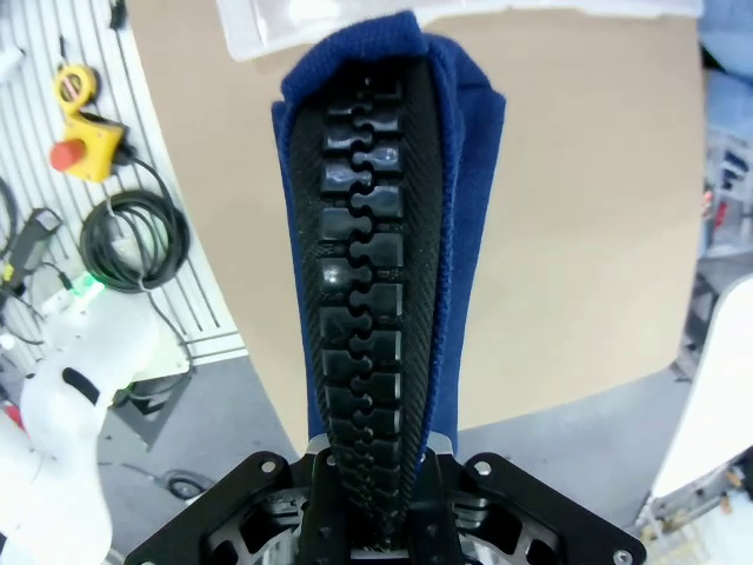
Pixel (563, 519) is 0.358 metres above the table.
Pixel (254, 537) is 0.348 metres above the table.
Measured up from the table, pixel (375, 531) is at 0.354 metres.
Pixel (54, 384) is 0.091 metres above the table.
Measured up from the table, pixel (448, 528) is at 0.358 metres.
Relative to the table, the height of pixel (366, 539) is 0.355 metres.
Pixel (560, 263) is 0.000 metres above the table.
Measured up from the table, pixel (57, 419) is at 0.125 metres.
